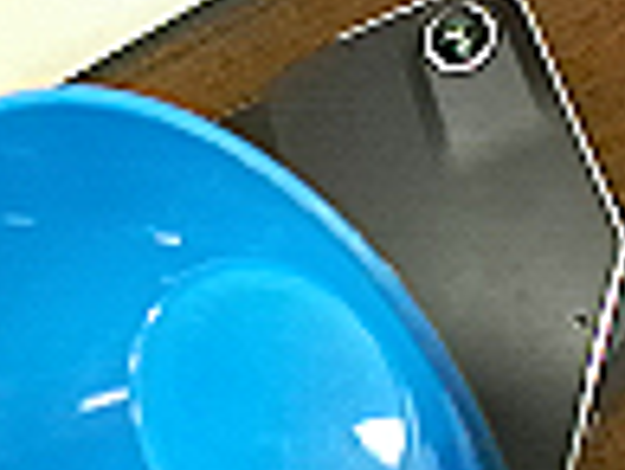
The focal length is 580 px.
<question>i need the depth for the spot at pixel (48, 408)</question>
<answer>Approx. 18.2 centimeters.</answer>
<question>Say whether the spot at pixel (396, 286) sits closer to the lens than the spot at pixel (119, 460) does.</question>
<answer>Yes.</answer>
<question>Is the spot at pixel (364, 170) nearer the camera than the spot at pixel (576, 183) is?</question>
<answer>No.</answer>
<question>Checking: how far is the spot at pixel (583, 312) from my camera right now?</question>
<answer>Approx. 37.3 centimeters.</answer>
